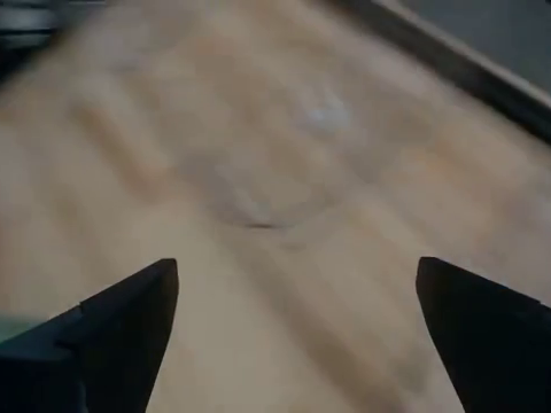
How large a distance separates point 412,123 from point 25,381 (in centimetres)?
37.8

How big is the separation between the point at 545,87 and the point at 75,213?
498 millimetres

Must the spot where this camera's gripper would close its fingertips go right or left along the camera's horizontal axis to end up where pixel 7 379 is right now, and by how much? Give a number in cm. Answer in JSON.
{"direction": "left", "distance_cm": 3.7}

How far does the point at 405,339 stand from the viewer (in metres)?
0.308

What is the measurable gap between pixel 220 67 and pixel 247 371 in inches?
13.38

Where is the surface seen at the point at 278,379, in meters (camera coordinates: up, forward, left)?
(-0.147, 0.317, -0.002)

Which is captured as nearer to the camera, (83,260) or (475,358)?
(475,358)

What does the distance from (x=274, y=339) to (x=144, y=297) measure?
0.268 metres

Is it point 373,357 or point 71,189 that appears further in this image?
point 71,189

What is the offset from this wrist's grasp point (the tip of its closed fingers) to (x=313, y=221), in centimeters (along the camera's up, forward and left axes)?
(0.5, 24.8, -3.1)

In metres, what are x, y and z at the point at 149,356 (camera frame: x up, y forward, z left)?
(-0.035, 0.085, 0.029)

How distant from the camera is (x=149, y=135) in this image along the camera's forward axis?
438 millimetres

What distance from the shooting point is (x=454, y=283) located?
8.8 centimetres

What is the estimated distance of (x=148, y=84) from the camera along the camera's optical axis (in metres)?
0.467

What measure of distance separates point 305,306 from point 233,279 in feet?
0.241

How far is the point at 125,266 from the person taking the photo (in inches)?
15.15

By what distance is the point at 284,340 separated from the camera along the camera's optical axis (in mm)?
327

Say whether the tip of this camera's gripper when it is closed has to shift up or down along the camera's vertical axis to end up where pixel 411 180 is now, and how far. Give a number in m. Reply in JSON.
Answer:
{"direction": "up", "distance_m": 0.043}

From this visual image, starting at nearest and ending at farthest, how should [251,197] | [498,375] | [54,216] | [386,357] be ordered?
[498,375]
[386,357]
[251,197]
[54,216]

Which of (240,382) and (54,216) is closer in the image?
(240,382)

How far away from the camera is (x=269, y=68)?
434mm

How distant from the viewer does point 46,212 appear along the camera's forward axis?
1.420ft

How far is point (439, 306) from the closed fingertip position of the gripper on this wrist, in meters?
0.039

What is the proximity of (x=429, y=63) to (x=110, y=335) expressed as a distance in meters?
0.409

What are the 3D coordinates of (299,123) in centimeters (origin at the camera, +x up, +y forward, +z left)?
(8.8, 39.9, -2.4)

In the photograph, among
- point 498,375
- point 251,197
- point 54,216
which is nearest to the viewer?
point 498,375

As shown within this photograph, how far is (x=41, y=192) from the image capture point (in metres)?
0.445
